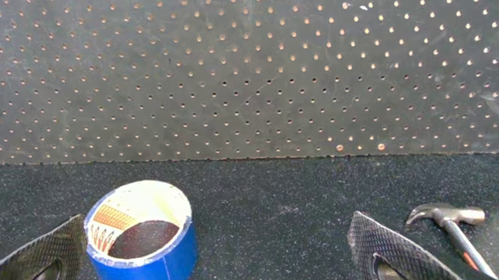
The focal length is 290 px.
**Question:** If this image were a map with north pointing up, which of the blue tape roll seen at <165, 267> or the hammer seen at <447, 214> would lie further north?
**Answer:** the hammer

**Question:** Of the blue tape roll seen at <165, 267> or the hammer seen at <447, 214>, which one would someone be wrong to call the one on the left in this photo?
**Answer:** the hammer

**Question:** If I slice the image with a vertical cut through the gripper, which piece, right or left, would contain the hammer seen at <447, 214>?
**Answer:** right

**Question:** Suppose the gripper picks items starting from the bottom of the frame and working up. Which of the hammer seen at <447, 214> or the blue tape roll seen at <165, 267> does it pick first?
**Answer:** the blue tape roll

